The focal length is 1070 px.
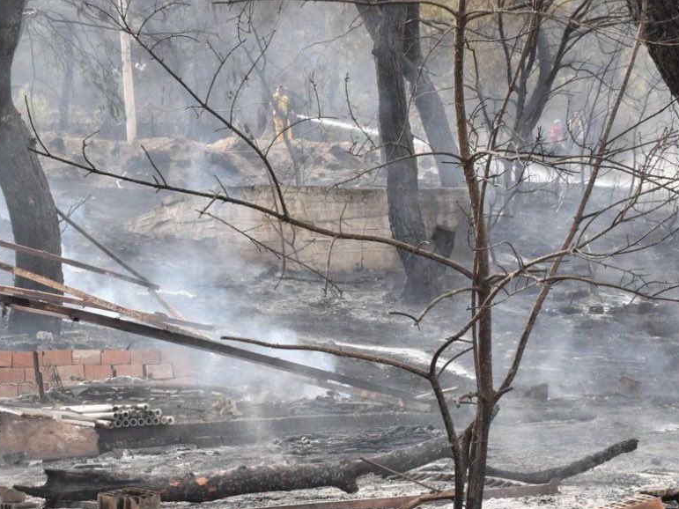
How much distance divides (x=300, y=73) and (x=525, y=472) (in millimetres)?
29196

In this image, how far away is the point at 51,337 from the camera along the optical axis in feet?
36.2

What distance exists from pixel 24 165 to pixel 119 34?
55.1 ft

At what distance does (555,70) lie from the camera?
7.43 meters

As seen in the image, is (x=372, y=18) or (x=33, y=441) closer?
(x=33, y=441)

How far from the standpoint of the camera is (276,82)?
3315 cm

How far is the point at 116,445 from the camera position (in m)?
7.48

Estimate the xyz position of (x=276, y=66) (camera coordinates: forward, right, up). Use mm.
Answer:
(33459, -1994, 5837)

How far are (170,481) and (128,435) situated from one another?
251 cm

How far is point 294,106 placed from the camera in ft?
108

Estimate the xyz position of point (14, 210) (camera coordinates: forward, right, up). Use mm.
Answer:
(11064, -3427, 473)

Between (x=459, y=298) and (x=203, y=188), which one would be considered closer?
(x=459, y=298)

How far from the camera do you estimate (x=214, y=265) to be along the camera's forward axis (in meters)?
16.3

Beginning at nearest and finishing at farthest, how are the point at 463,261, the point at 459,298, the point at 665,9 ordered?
1. the point at 665,9
2. the point at 459,298
3. the point at 463,261

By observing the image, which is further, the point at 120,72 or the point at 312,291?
the point at 120,72

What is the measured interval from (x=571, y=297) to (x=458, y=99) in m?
12.9

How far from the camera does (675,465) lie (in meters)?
6.88

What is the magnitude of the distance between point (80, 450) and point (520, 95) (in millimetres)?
3811

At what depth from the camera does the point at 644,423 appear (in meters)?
9.09

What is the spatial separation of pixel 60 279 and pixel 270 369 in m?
2.44

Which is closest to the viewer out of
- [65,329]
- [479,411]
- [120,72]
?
[479,411]

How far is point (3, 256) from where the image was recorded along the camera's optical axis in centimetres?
1302

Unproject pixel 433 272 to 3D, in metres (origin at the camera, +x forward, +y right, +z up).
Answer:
(13.57, 1.18, -0.23)
